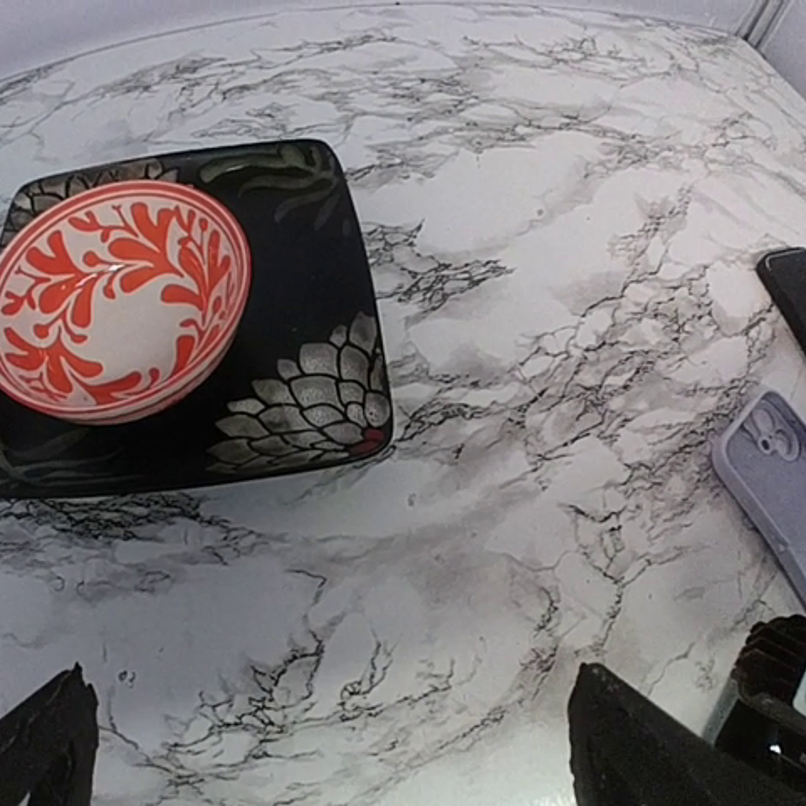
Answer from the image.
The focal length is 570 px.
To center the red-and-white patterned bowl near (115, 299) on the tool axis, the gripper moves 10 centimetres to the left and 3 centimetres up.
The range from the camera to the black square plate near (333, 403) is 24 centimetres.
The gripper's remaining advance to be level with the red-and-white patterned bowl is 19 centimetres.
